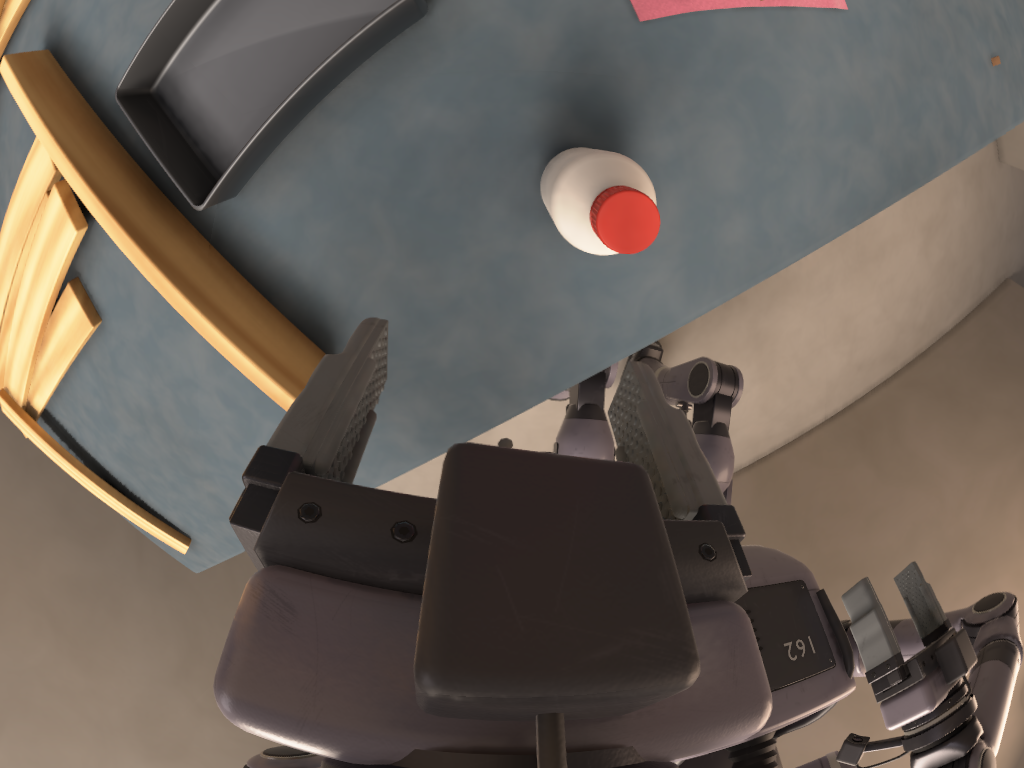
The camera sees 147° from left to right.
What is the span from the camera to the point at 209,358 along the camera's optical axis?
13.58 inches

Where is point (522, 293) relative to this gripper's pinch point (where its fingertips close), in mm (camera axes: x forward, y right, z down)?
(157, 11, -67)

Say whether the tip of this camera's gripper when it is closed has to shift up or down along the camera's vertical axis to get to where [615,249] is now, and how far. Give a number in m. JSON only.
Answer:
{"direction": "up", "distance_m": 0.054}

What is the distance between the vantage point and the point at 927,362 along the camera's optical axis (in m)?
1.17

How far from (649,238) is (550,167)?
0.356 feet

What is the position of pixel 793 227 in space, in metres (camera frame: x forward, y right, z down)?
(0.272, 0.248, -0.138)

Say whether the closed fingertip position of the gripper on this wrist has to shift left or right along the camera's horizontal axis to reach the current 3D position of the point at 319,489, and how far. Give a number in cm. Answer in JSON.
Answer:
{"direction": "left", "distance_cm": 3.4}

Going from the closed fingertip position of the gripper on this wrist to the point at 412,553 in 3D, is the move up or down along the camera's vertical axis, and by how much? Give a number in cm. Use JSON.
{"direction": "down", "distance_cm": 3.5}

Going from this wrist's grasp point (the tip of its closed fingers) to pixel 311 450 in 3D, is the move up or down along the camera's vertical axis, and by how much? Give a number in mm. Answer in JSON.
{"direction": "down", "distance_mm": 22}

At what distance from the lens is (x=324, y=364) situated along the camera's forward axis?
11.4cm

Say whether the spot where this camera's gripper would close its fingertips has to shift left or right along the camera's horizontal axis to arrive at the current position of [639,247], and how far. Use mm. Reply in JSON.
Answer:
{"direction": "right", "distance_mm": 60}

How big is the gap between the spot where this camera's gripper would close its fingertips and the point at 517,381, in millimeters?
207

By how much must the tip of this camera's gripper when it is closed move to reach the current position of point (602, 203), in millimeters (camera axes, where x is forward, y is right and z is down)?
(-3, 41, -71)

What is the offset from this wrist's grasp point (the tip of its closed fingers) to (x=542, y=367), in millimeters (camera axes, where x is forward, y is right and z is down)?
(198, 30, -9)

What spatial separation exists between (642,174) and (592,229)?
4.3 cm

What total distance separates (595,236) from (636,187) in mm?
34

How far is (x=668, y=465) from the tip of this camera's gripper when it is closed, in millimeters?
75

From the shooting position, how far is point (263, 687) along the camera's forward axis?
0.04m

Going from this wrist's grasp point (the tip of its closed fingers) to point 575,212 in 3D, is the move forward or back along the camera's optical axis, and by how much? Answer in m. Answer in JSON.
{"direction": "forward", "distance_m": 0.029}

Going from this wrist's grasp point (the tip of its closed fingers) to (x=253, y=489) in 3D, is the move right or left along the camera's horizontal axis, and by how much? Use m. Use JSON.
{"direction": "left", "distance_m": 0.055}
